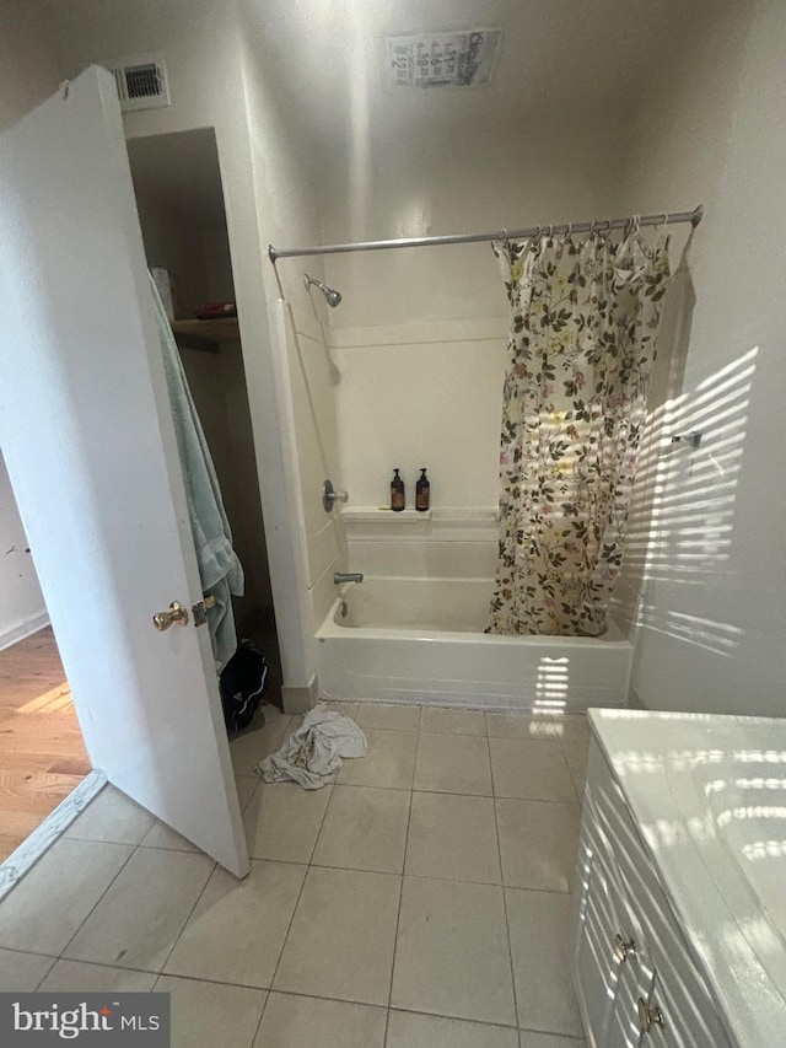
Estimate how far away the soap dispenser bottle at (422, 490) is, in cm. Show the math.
Edge pixels: (423, 467), (422, 512)
Actual size ≈ 25.0 cm
Size in the image = √((423 - 422)² + (512 - 467)²) = 45 px
Focal length ≈ 410 px
Distance from the camera = focal length × actual size / size in the image = 410 × 25.0 / 45 = 227.8 cm
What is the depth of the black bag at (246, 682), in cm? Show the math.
Edge pixels: (241, 642), (241, 732)
Actual size ≈ 38.0 cm
Size in the image = 732 - 642 = 90 px
Distance from the camera = focal length × actual size / size in the image = 410 × 38.0 / 90 = 173.1 cm
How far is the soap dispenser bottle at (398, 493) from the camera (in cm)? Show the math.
Edge pixels: (397, 468), (397, 512)
Actual size ≈ 24.7 cm
Size in the image = 512 - 468 = 44 px
Distance from the camera = focal length × actual size / size in the image = 410 × 24.7 / 44 = 230.2 cm
